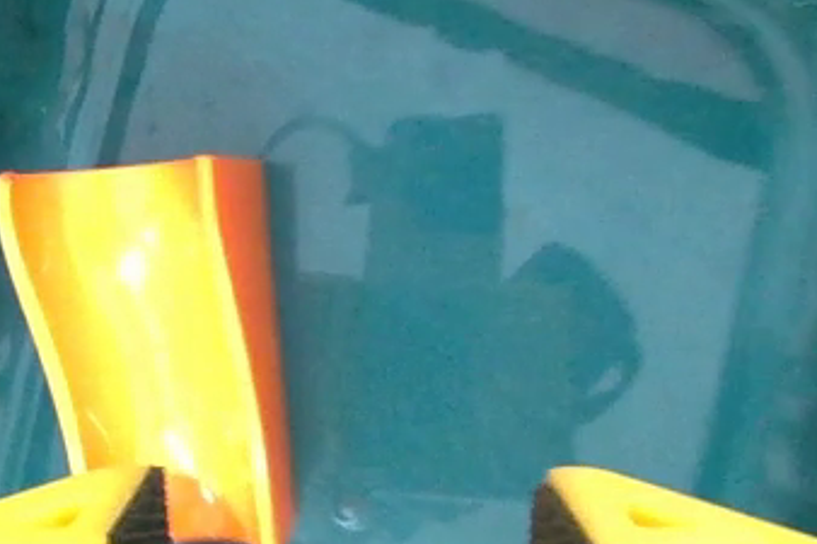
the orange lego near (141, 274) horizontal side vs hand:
Left
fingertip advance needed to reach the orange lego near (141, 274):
0.048 meters
